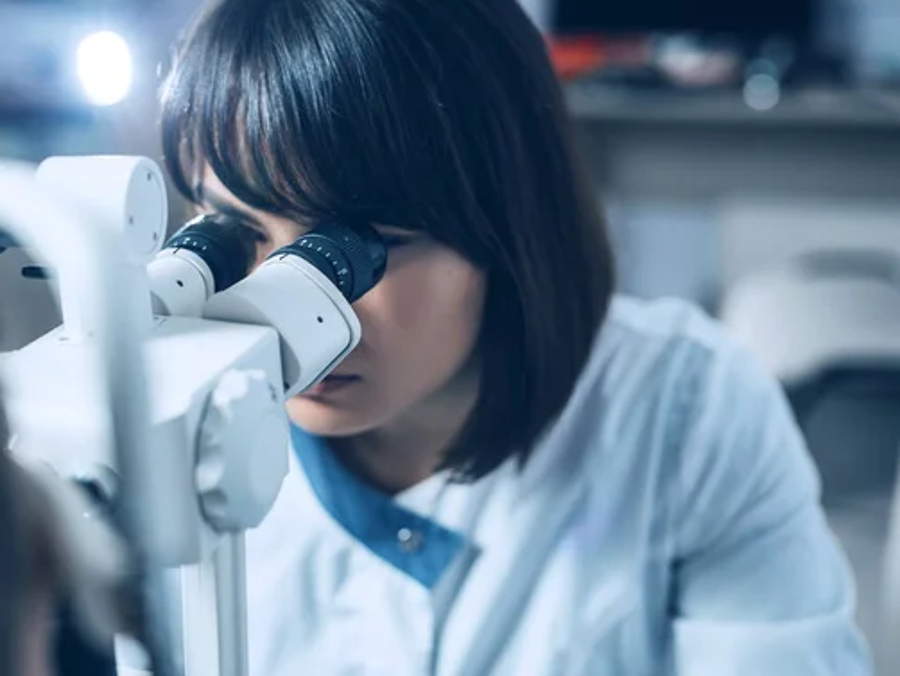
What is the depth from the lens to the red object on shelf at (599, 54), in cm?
302.0
